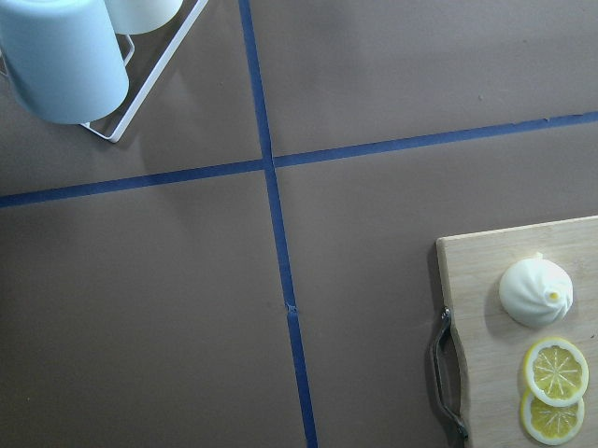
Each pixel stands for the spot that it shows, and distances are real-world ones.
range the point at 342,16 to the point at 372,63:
5 cm
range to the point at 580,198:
41 cm
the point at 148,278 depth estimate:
39 cm
